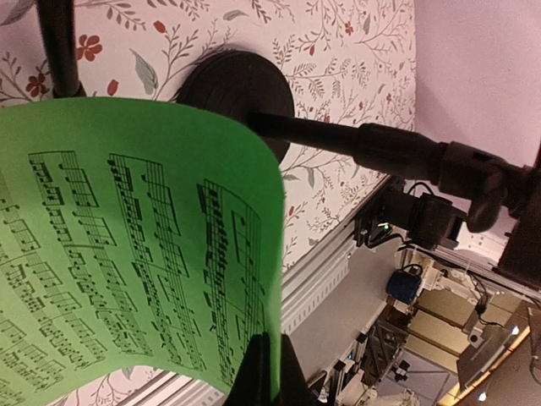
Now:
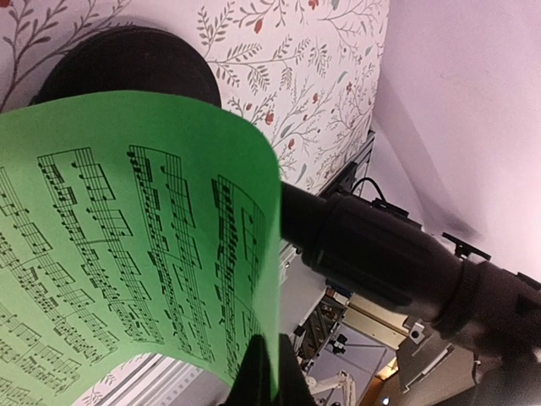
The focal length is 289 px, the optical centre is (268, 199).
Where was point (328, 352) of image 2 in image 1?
[390, 380]
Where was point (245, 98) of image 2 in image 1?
[308, 103]
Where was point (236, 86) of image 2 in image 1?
[301, 94]
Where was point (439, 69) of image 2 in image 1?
[467, 75]
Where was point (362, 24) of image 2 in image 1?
[392, 43]
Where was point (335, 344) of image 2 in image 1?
[397, 371]
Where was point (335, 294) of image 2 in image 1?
[395, 302]
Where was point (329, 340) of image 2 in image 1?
[391, 367]
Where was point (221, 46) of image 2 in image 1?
[289, 65]
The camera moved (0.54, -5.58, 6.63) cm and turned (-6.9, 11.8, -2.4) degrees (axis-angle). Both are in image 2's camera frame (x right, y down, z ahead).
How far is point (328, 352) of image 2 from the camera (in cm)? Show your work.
Match in image 1: (390, 380)
Lens distortion: too large to triangulate
Estimated depth ~ 335.3 cm
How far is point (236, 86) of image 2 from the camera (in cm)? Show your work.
Match in image 1: (301, 94)
Lens distortion: too large to triangulate
Estimated depth ~ 18.6 cm
